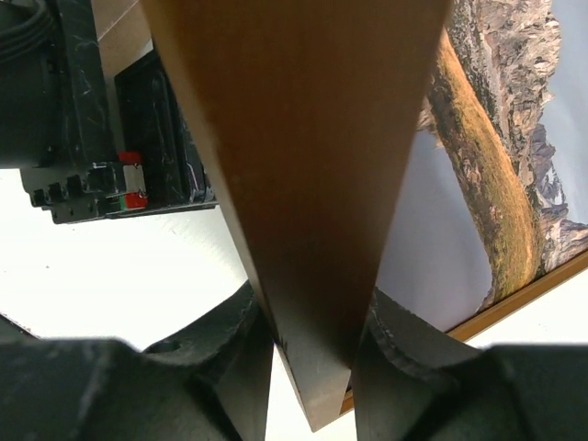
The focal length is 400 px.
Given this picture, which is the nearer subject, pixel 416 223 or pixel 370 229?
pixel 370 229

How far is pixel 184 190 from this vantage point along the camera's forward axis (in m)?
0.157

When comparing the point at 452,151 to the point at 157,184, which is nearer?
the point at 157,184

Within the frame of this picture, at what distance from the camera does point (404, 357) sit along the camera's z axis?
65 mm

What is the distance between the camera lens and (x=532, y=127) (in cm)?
31.3

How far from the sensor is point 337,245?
73mm

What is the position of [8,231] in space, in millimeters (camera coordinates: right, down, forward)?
(-180, 7, 259)

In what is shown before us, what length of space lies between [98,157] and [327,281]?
10.7 centimetres

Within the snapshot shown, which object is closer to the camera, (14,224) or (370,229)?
(370,229)

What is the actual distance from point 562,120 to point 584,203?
0.079m

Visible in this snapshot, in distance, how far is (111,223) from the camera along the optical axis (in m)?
0.269

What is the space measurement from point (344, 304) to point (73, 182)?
0.424ft

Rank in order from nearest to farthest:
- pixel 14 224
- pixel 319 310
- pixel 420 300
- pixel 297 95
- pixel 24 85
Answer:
pixel 297 95, pixel 319 310, pixel 24 85, pixel 14 224, pixel 420 300

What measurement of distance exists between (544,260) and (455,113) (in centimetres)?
16.0

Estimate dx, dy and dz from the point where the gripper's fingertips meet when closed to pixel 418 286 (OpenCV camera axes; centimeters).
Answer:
(9.6, 3.6, 17.2)

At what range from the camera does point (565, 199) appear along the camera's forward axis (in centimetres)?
33.2

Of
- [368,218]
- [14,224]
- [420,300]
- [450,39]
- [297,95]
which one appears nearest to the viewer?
[297,95]

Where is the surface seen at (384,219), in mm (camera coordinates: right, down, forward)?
(16, 0, 70)

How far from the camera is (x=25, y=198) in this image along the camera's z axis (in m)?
0.258

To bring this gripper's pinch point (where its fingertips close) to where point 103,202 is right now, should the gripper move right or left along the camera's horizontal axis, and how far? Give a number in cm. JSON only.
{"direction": "left", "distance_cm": 8.3}

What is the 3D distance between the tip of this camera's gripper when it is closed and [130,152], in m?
0.083

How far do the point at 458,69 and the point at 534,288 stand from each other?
0.662 ft

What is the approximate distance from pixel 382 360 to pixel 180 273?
0.233 metres

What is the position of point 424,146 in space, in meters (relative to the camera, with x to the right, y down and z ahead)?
(0.100, -0.057, 0.299)

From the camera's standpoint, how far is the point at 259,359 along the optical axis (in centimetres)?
9.5

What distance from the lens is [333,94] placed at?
0.047m

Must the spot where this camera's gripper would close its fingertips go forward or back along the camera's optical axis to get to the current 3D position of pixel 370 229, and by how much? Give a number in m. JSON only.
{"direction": "back", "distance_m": 0.078}
